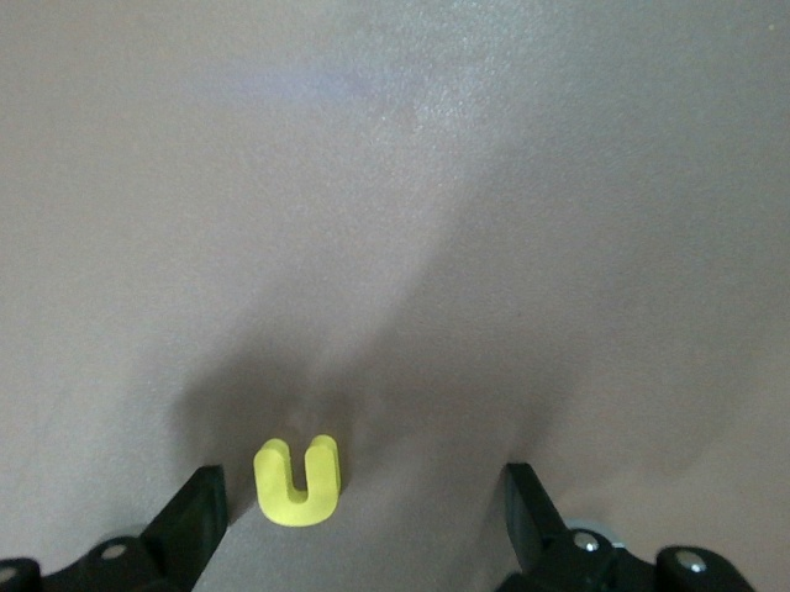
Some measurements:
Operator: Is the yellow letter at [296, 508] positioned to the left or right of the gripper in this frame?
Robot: Left
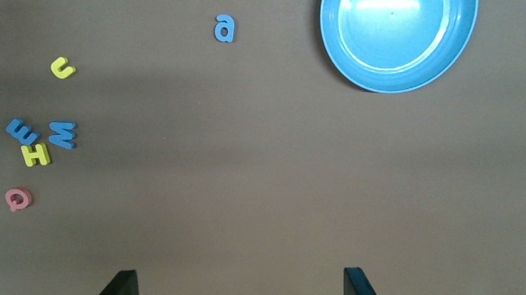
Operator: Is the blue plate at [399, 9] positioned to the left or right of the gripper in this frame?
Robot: Right
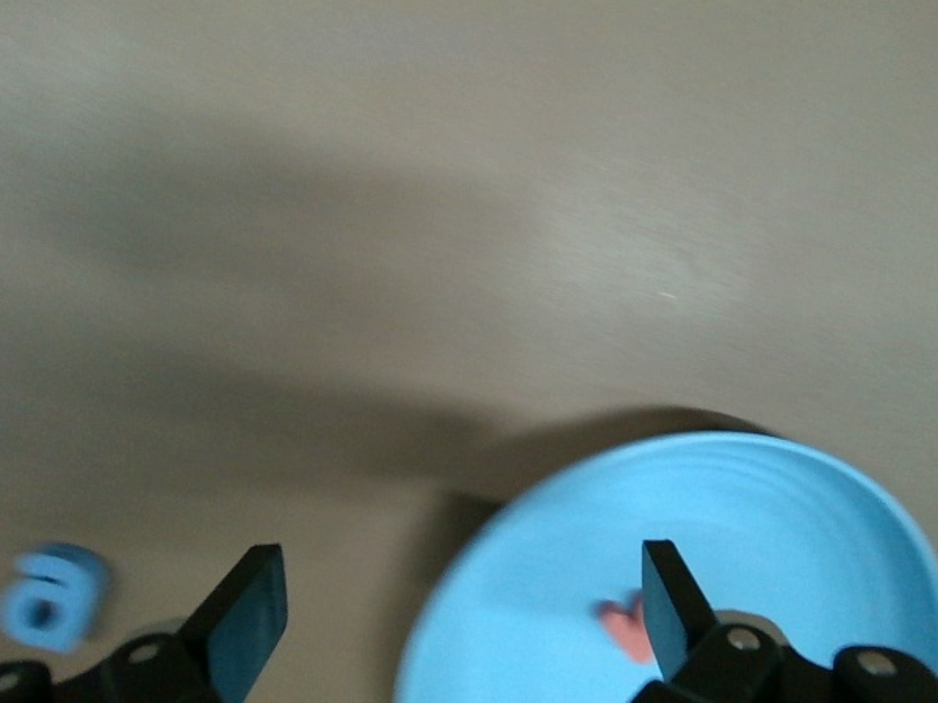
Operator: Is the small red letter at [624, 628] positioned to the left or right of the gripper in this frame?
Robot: Right
